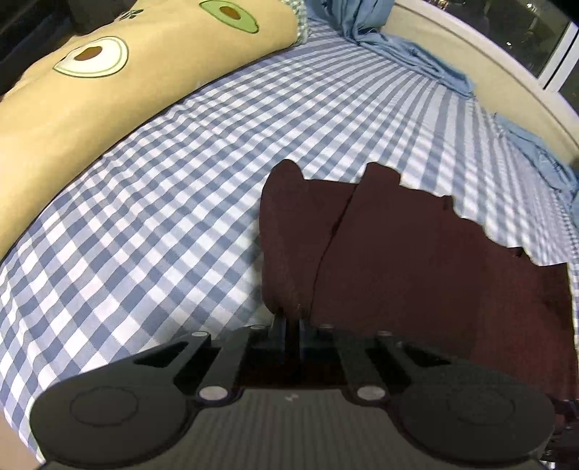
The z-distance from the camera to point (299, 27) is 0.548 meters.
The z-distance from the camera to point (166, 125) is 0.337 meters.
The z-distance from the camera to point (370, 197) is 0.311 meters.
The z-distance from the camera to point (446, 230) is 0.305 meters.
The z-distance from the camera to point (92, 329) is 0.187 meters.
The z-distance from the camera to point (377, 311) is 0.234 meters.
